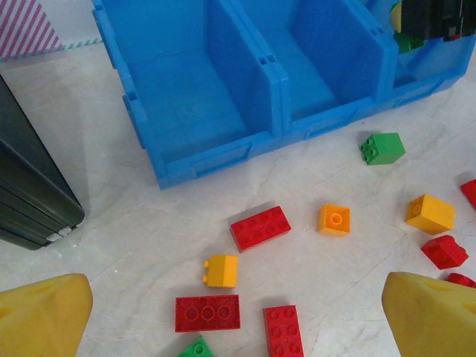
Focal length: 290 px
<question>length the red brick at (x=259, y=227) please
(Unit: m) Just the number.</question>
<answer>0.066</answer>
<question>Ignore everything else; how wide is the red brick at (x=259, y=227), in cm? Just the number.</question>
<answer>3.3</answer>
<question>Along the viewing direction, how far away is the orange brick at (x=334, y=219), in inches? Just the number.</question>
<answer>13.8</answer>
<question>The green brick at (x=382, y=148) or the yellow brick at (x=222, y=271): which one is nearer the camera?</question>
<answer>yellow brick</answer>
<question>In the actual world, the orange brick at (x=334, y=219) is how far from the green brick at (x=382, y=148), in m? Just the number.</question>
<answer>0.118</answer>
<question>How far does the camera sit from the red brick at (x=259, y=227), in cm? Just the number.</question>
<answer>33.3</answer>
